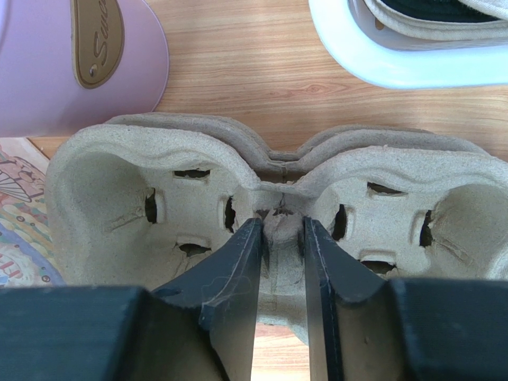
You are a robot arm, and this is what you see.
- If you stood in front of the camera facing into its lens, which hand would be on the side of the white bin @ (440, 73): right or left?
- left
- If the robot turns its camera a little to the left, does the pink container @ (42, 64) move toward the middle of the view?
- yes
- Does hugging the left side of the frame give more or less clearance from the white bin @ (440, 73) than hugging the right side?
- more
